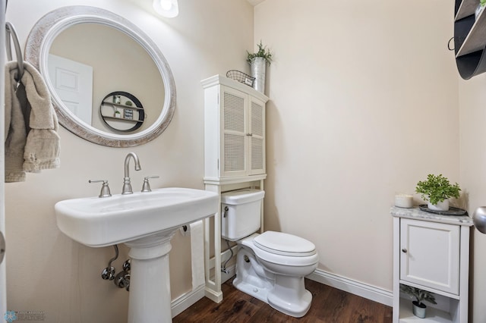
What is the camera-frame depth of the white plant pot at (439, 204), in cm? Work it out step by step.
Edges: (427, 207), (449, 204)
True size parallel to the image plane ~ 12.9 cm
Apparent size = sqrt((449 - 427)**2 + (207 - 204)**2) = 22 px
Focal length ~ 210 px
Distance = focal length * true size / apparent size = 210 * 12.9 / 22 = 123.1 cm
